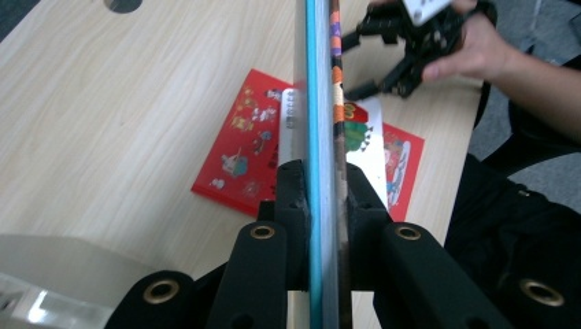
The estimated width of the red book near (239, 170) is 7.4 cm.
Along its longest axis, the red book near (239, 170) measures 17.2 cm.
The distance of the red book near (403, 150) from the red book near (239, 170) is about 21.0 cm.
